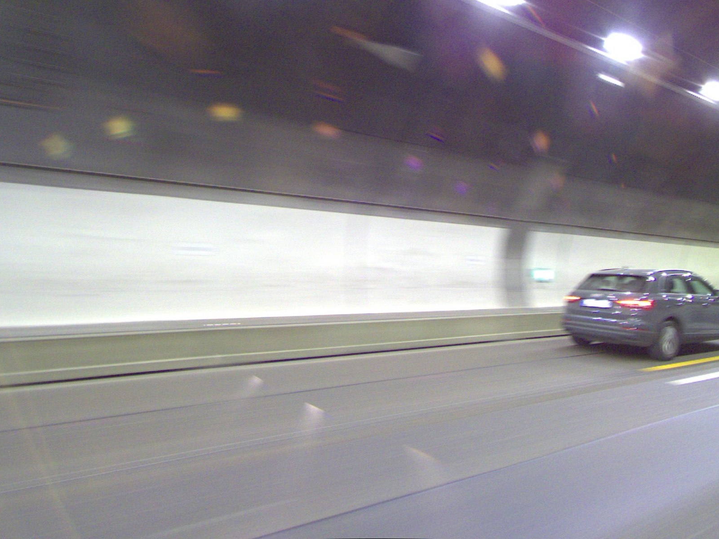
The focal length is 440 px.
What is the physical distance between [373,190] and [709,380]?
951 centimetres

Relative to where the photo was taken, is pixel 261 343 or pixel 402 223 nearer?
pixel 261 343

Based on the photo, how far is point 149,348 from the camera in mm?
6137

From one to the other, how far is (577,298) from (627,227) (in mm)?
15980

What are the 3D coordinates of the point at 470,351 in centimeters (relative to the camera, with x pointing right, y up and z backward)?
(204, -144, -802)

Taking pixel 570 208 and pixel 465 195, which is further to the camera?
pixel 570 208

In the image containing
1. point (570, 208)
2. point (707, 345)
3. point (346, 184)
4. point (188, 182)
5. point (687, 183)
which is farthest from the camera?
point (687, 183)

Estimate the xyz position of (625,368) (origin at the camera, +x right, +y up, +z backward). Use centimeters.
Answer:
(420, -150, -678)

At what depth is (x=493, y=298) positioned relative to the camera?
1636 cm

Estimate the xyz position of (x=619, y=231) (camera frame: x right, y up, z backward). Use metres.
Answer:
(12.02, 1.70, -19.88)

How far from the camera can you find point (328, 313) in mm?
13073

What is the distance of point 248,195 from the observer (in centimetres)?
1190

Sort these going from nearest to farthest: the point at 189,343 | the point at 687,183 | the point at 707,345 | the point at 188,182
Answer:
the point at 189,343, the point at 707,345, the point at 188,182, the point at 687,183

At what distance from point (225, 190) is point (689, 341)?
35.2 ft

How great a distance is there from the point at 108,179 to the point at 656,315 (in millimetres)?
11555

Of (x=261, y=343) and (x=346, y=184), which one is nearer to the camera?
(x=261, y=343)

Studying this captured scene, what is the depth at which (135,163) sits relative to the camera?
10.5 meters

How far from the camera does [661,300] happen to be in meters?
7.39

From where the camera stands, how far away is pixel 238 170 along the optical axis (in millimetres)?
11493

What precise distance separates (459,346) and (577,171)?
447 inches

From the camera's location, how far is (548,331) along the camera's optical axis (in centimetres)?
711

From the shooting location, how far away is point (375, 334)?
7.81 metres

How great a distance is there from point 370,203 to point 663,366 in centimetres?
874
